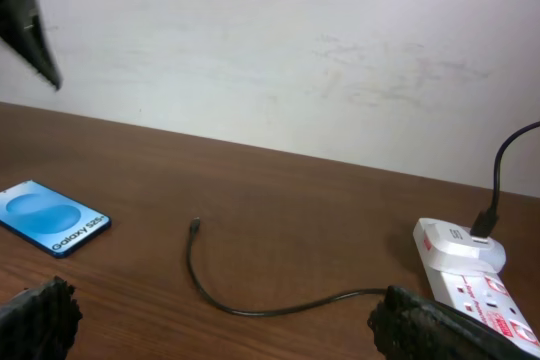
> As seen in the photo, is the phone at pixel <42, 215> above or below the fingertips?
above
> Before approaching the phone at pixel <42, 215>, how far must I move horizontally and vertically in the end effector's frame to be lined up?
left 22.7 centimetres / down 13.1 centimetres
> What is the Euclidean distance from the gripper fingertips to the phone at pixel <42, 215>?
37.0 centimetres
